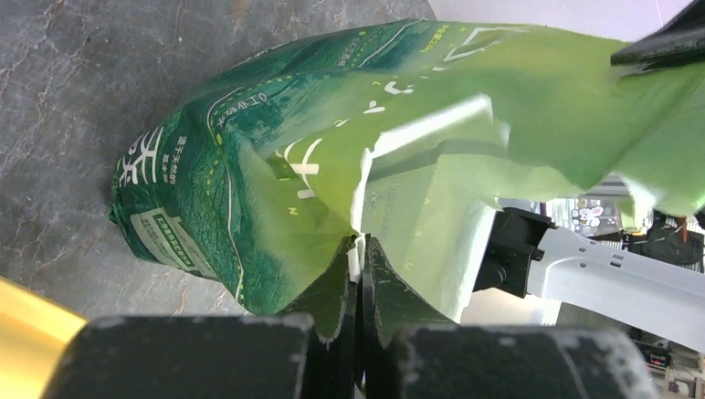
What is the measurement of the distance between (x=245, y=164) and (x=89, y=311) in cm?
18.3

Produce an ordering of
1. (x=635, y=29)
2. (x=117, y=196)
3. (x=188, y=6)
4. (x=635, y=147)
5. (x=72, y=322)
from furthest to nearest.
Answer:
(x=635, y=29), (x=188, y=6), (x=117, y=196), (x=72, y=322), (x=635, y=147)

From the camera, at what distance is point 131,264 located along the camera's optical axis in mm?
272

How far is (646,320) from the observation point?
32.6 cm

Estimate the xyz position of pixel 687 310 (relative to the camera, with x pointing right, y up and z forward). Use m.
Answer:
(0.268, -0.089, 0.304)

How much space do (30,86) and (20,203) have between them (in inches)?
2.66

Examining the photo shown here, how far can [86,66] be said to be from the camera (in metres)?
0.249

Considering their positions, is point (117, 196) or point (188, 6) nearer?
point (117, 196)

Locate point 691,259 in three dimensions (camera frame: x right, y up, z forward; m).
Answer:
(2.904, -0.517, 3.249)

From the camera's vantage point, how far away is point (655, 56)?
5.66 inches

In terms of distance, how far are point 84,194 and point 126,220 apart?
3.2cm

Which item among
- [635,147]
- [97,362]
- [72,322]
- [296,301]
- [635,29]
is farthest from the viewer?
[635,29]

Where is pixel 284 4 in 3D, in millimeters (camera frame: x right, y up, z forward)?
(-60, 174, 348)

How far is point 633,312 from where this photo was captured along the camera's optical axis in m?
0.331

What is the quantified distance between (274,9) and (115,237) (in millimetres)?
223

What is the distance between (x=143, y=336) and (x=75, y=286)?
0.882 feet

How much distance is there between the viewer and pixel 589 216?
762 millimetres

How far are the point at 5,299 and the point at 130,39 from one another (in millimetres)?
180

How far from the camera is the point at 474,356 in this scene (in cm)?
3.3

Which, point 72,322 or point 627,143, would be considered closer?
point 627,143

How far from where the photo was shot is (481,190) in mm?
170

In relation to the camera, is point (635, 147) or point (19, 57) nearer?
point (635, 147)

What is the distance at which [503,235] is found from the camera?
403 mm
